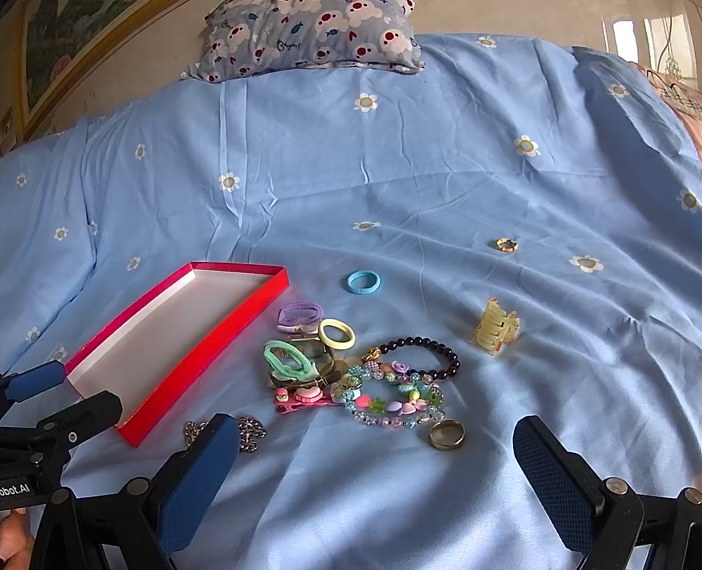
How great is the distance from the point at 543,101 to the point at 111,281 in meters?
1.04

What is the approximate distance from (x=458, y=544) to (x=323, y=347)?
205 mm

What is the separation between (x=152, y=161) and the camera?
2.202ft

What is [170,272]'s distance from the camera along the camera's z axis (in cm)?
59.6

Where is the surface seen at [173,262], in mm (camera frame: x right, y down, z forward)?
(-383, -57, 631)

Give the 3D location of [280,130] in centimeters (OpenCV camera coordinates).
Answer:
(-15.2, -33.1, 63.2)

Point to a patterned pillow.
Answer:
(315, 22)

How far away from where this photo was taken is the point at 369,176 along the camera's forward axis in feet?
1.94

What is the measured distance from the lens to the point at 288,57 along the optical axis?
59.1 centimetres

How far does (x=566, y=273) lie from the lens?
1.017ft

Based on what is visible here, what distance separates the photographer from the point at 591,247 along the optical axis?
36.5cm

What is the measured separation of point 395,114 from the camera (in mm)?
584

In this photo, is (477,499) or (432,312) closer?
(477,499)

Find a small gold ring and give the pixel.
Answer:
[505,245]

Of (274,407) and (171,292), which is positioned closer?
(274,407)

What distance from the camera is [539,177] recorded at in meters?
0.48

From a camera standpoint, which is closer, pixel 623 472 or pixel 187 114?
pixel 623 472

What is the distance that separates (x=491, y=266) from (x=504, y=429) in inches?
8.26

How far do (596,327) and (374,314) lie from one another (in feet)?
0.70
